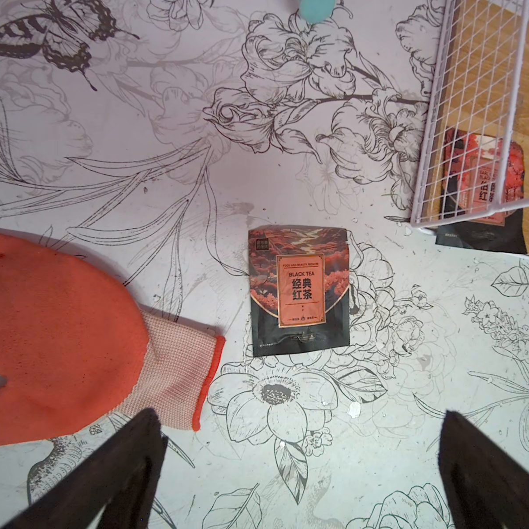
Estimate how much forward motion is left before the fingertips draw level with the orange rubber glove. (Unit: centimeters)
Still 8.3 centimetres.
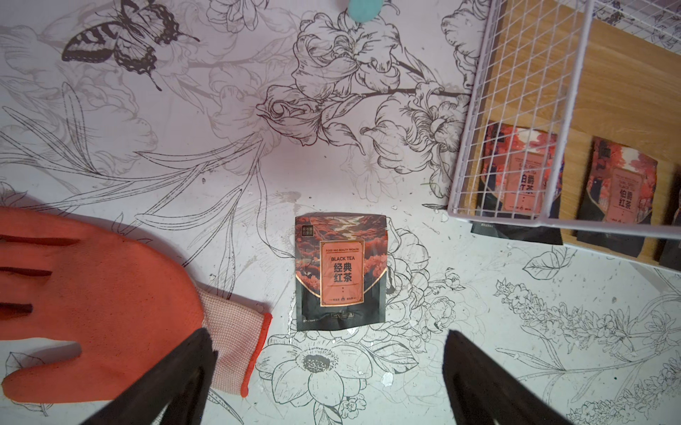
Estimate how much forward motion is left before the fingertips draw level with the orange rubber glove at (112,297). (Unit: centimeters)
Still 6.1 centimetres.
